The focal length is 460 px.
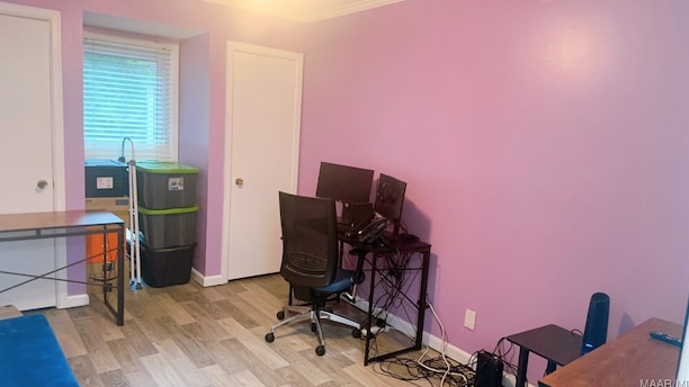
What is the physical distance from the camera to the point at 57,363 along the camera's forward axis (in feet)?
6.74

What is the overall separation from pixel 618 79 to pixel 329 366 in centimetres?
230

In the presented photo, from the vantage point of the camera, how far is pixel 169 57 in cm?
445

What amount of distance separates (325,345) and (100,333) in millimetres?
1539

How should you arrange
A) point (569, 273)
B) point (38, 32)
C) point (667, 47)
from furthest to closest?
point (38, 32), point (569, 273), point (667, 47)

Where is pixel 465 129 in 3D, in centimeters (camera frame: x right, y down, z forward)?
(79, -41, 300)

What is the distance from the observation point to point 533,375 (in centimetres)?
266

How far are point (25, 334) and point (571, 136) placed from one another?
118 inches

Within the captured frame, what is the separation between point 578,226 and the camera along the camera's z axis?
244cm

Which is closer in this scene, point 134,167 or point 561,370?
point 561,370

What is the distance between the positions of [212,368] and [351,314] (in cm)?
130

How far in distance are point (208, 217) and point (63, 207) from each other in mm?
1129

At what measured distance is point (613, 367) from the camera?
155 centimetres

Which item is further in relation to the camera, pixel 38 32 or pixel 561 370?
pixel 38 32

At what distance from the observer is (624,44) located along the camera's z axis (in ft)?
7.29

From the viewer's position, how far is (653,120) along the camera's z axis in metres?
2.14

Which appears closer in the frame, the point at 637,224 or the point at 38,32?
the point at 637,224

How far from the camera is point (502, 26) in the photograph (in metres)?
2.76

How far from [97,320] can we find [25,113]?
154cm

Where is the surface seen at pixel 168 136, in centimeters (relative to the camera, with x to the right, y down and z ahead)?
(-176, -57, 457)

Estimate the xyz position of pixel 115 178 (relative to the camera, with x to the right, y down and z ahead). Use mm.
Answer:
(-1999, -132, 3993)

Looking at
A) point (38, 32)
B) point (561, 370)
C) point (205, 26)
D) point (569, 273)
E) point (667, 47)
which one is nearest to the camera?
point (561, 370)

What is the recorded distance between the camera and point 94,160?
419cm
